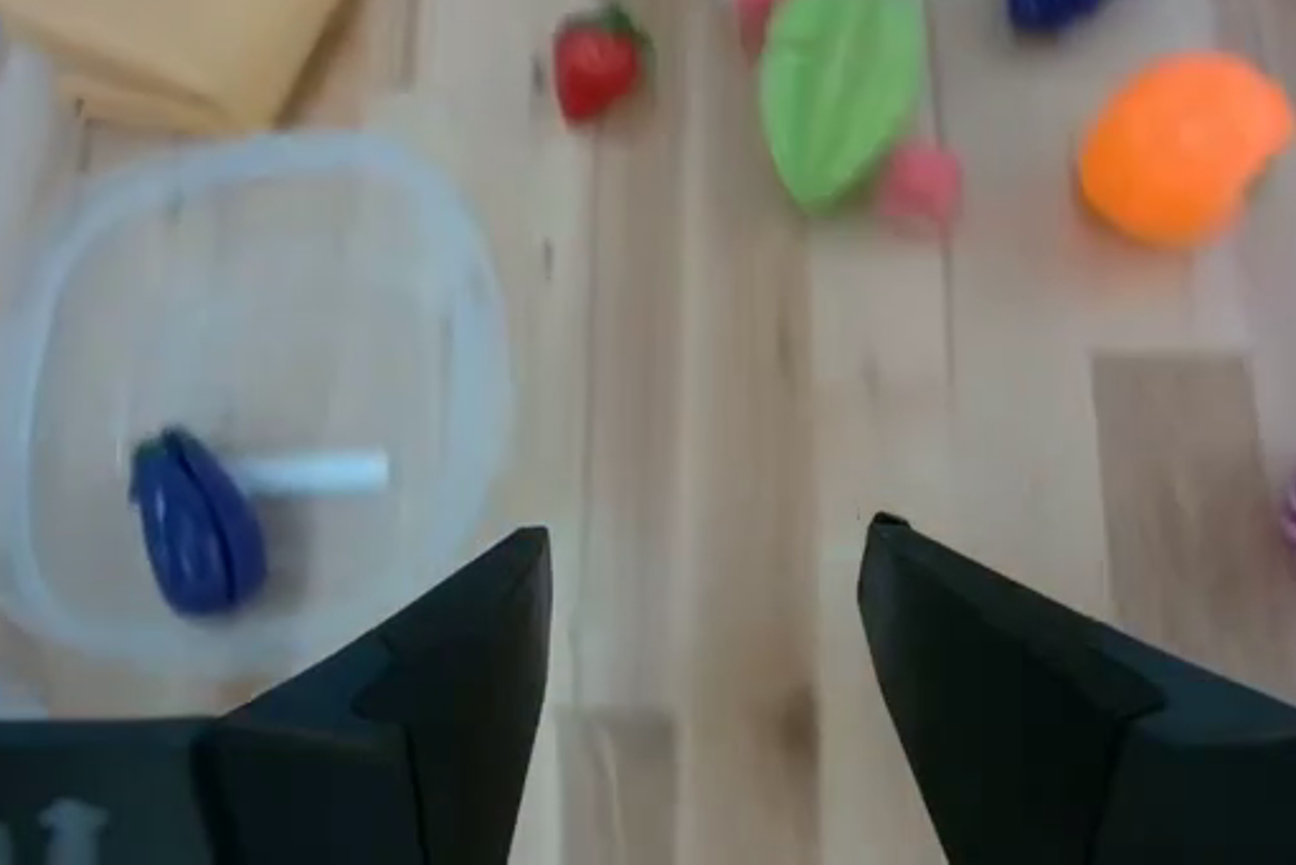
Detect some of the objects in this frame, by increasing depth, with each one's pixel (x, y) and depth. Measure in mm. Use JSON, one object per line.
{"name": "orange toy fruit", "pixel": [1172, 158], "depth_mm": 229}
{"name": "purple toy eggplant", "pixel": [204, 541], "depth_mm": 258}
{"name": "red toy strawberry", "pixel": [602, 57], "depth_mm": 287}
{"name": "white marker", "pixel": [323, 473], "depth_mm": 290}

